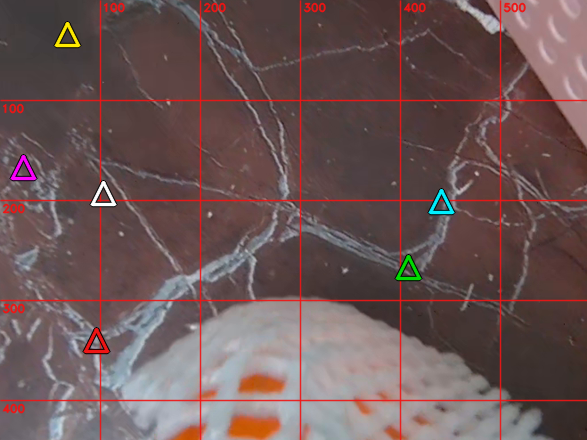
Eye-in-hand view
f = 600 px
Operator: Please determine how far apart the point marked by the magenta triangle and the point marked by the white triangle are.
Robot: They're about 3.4 cm apart.
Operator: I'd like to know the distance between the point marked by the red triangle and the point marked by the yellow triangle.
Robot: Somewhere around 11.4 cm.
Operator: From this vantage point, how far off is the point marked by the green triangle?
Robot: 20.7 cm, roughly.
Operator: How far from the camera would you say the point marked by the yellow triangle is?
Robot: The depth is 24.1 cm.
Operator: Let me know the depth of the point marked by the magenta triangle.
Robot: Roughly 23.0 cm.
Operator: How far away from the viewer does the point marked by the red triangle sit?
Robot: About 21.3 cm.
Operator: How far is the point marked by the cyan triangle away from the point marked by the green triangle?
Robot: About 2.5 cm, straight-line.
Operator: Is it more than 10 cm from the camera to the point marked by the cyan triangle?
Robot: yes
